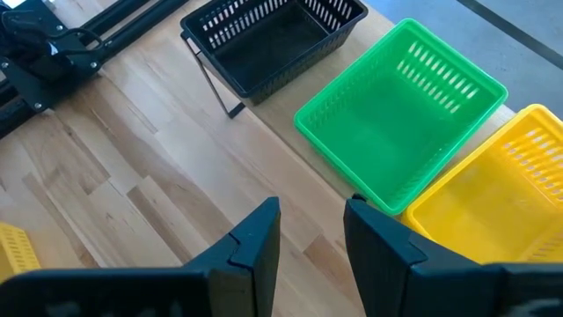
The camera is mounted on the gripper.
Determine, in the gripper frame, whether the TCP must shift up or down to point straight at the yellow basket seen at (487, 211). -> Down.
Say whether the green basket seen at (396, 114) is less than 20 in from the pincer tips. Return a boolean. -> True
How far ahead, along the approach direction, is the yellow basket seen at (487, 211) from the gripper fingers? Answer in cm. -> 14.3 cm.
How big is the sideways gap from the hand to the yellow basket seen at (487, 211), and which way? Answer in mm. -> 184 mm to the right.
